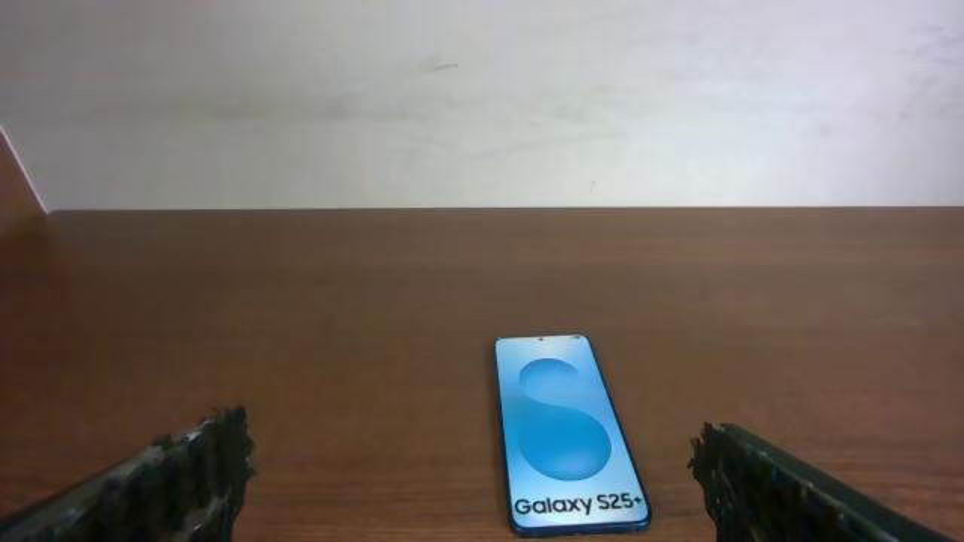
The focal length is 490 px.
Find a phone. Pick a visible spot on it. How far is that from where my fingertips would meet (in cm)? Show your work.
Where the fingertips would meet: pixel (477, 444), depth: about 9.5 cm
Phone: pixel (577, 494), depth: about 27.1 cm
Ahead = object depth - fingertip depth = 27.1 - 9.5 = 17.6 cm
Right of the fingertips: about 5.4 cm
Down from the fingertips: about 9.0 cm
Distance = sqrt(ahead^2 + right^2 + down^2) = sqrt(17.6^2 + 5.4^2 + 9.0^2) = 20.5 cm
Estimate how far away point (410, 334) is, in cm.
40.6
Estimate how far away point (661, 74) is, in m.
0.552
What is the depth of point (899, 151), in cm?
59.2
